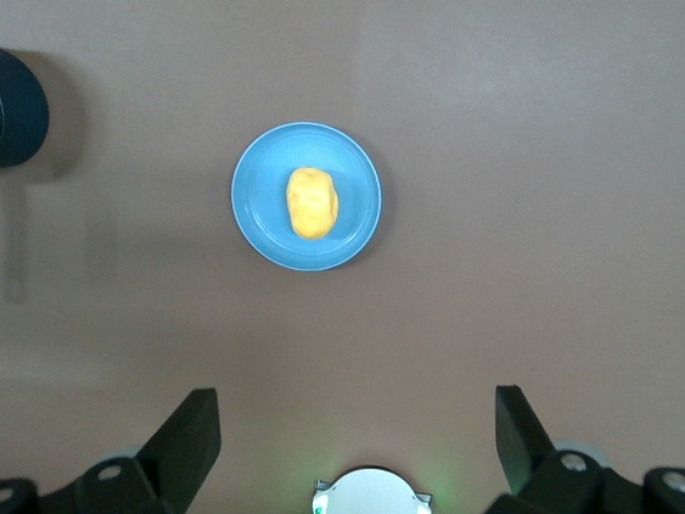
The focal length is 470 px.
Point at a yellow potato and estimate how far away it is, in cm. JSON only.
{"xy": [310, 196], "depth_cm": 58.5}
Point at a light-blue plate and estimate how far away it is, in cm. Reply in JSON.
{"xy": [295, 145], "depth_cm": 62.1}
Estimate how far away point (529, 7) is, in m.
0.58
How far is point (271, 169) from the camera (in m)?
0.63
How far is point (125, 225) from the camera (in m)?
0.66
